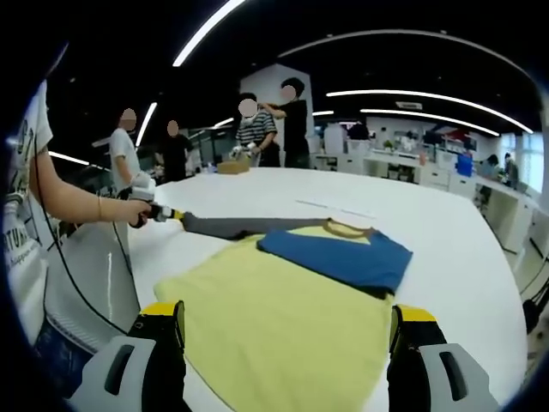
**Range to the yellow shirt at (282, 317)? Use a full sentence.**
Seen from the camera, the yellow shirt at (282, 317) lies at a depth of 22.1 centimetres.

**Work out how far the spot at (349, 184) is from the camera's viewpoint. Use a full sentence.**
In camera coordinates, the spot at (349, 184) has a depth of 84.8 centimetres.

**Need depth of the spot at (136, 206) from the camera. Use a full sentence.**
In camera coordinates, the spot at (136, 206) has a depth of 32.0 centimetres.

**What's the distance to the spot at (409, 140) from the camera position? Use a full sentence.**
In camera coordinates, the spot at (409, 140) has a depth of 432.7 centimetres.

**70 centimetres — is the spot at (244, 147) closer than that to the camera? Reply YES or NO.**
NO.

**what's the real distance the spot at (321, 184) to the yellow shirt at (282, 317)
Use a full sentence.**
The direct distance between the spot at (321, 184) and the yellow shirt at (282, 317) works out to 72.3 centimetres.

